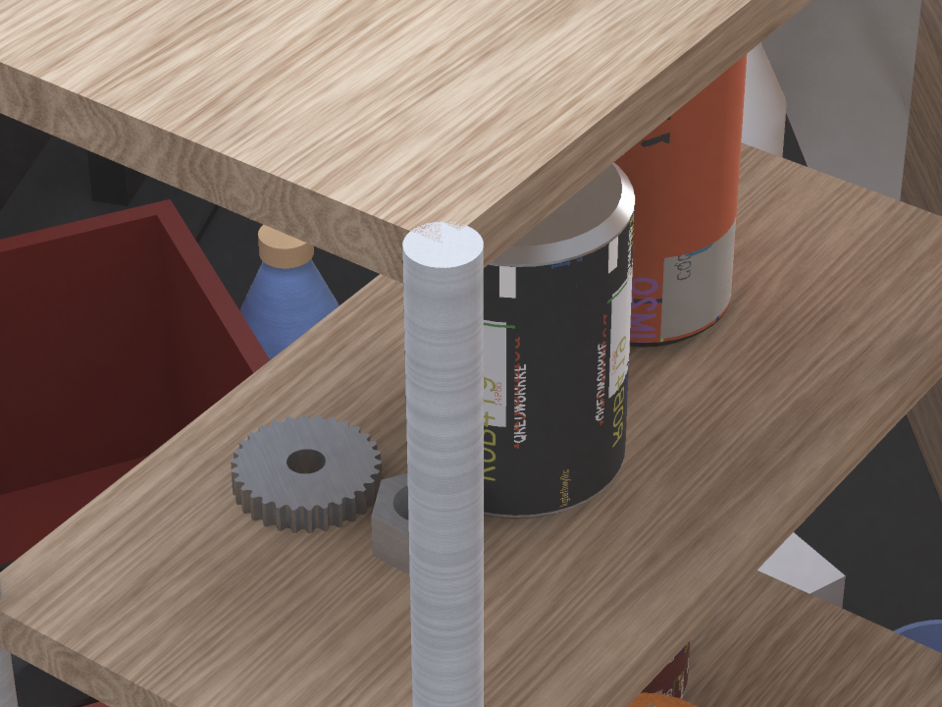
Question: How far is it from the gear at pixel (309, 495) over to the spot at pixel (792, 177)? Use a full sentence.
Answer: The real-world distance between the gear at pixel (309, 495) and the spot at pixel (792, 177) is approximately 0.9 ft.

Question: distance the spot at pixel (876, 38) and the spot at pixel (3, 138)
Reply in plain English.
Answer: Straight-line distance, the spot at pixel (876, 38) to the spot at pixel (3, 138): 6.1 ft.

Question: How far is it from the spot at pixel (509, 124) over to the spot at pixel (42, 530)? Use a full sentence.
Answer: The direct distance between the spot at pixel (509, 124) and the spot at pixel (42, 530) works out to 3.0 ft.

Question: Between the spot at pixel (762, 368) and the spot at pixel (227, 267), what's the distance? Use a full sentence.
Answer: In the real scene, the spot at pixel (762, 368) and the spot at pixel (227, 267) are separated by 2.8 ft, point to point.

